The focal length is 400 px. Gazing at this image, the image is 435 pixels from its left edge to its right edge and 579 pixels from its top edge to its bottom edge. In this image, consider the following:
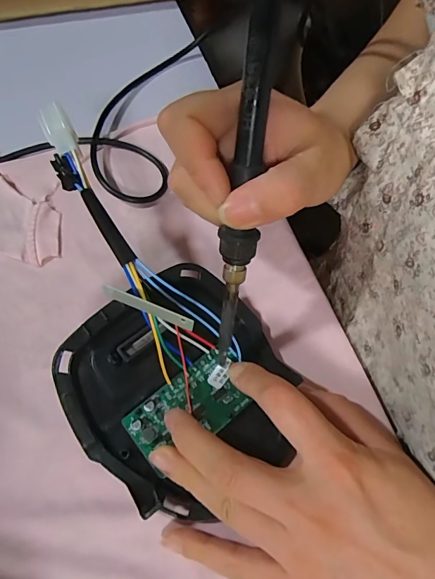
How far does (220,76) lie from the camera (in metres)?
0.959

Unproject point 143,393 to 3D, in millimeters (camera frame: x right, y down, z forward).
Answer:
(-45, 64, 244)

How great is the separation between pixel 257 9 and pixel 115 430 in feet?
3.248

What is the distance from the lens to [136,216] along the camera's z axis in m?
0.303

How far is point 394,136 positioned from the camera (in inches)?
8.13

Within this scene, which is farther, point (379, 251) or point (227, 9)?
point (227, 9)

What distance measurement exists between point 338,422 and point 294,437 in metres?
0.041

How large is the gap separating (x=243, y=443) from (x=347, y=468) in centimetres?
6.8

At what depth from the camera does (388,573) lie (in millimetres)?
173

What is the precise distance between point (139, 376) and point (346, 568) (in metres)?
0.143

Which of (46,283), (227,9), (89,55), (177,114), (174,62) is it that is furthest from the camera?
(227,9)

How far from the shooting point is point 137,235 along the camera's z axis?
297 millimetres

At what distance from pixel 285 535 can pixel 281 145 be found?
185 mm

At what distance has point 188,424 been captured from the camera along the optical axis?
0.213 meters

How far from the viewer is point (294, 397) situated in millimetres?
202

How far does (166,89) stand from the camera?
1.180 feet

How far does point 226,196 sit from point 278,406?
0.107m

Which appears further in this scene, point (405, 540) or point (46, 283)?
point (46, 283)

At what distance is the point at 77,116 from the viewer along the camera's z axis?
1.460 feet

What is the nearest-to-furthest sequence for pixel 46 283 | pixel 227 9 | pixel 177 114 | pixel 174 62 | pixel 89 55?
pixel 177 114, pixel 46 283, pixel 174 62, pixel 89 55, pixel 227 9

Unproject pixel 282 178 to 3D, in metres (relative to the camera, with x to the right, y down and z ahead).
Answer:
(0.030, -0.050, 0.181)

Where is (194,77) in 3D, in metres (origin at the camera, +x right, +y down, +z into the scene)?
(-0.021, -0.196, 0.369)

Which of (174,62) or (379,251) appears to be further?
(174,62)
